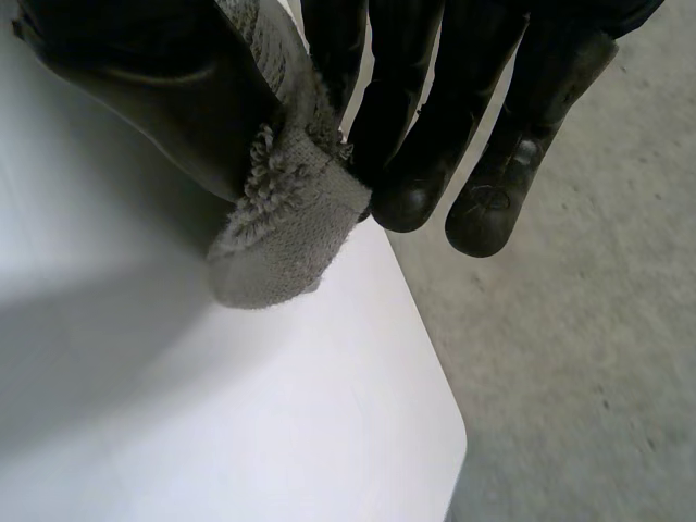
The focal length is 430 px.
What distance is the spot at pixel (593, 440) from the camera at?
62 centimeters.
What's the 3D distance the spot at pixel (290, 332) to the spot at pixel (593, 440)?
52 centimeters.
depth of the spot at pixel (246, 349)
33 centimeters.
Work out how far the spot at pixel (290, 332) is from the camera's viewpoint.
39 centimeters.
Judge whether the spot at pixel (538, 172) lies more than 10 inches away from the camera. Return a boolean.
True
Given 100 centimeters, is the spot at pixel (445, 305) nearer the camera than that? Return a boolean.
True
